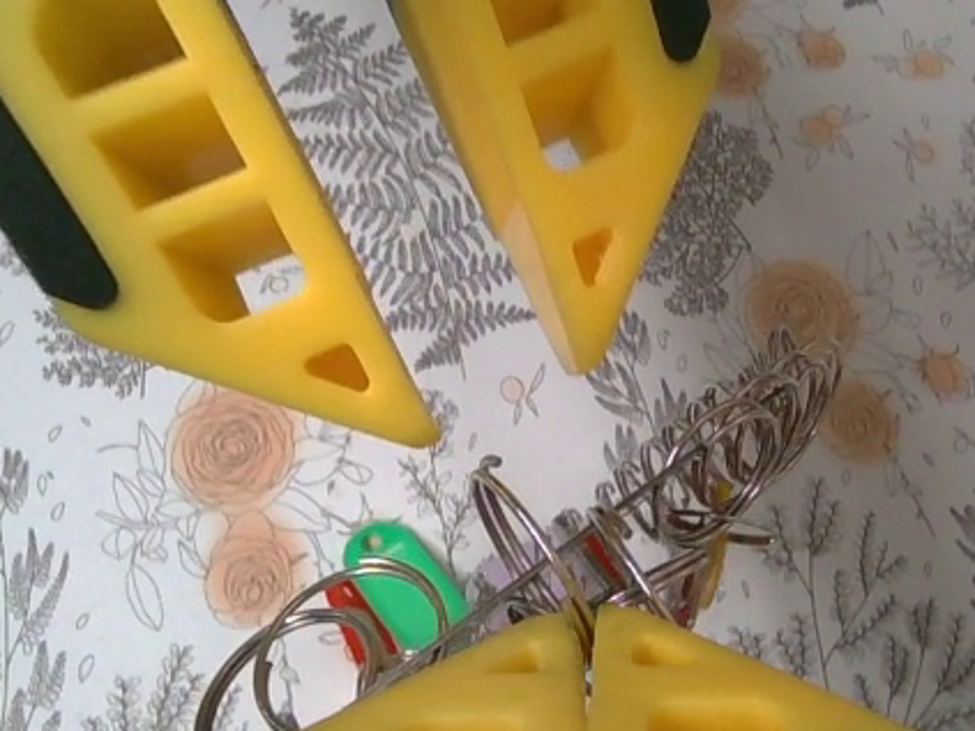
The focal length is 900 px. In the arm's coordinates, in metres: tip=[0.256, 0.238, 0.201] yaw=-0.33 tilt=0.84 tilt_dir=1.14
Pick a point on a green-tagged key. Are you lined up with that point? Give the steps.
Green-tagged key: at (392, 568)
Where the gripper would land if lowered vertically: (513, 680)
Offset right in the picture ≈ -0.036 m
Offset up in the picture ≈ 0.032 m
Picture right, in the arm's axes = (cos(yaw), sin(yaw)) = (cos(-0.33), sin(-0.33)) = (0.946, -0.324)
Picture up, in the arm's axes = (-sin(yaw), cos(yaw)) = (0.324, 0.946)
Move = offset right × picture right + offset up × picture up = -0.036 × (0.946, -0.324) + 0.032 × (0.324, 0.946) = (-0.024, 0.042) m
Target = tip + move = (0.256, 0.238) + (-0.024, 0.042) = (0.232, 0.280) m
Length of the move = √((-0.024)² + 0.042²) = 0.048 m
Lined up (within 0.02 m)? 0.048 ≥ 0.02, so no
